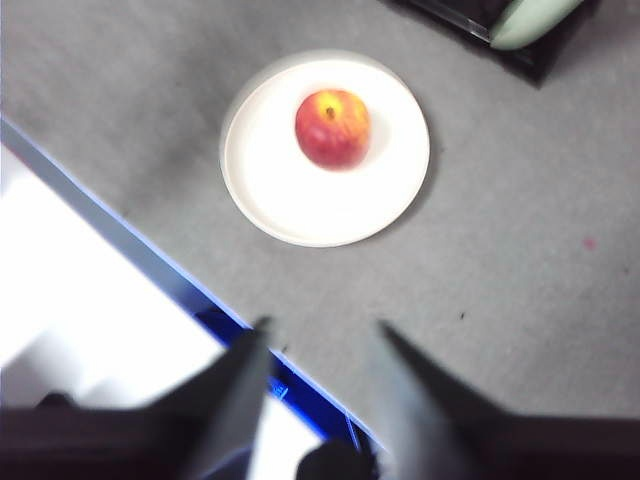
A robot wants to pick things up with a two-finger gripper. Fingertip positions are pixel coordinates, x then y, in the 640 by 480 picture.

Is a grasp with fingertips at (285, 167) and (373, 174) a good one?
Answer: No

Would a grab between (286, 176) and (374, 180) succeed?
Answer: No

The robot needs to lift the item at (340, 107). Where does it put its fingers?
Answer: [[286, 142], [381, 124]]

